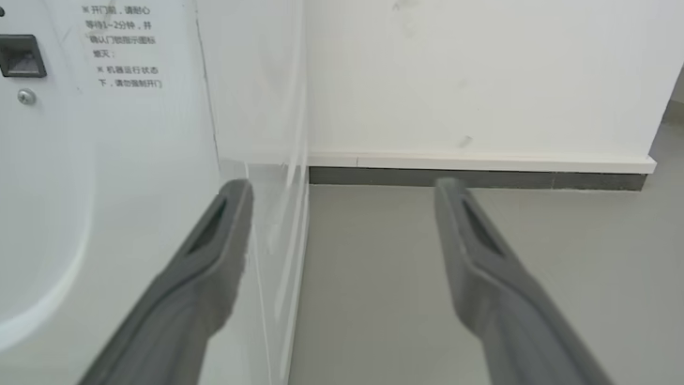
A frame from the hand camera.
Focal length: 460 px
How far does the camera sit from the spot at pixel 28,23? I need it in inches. 8.6
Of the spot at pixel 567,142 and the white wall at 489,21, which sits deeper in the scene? spot at pixel 567,142
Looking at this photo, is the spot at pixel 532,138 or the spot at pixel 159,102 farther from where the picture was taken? spot at pixel 532,138
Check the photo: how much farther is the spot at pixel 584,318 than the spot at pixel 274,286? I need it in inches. 10.1
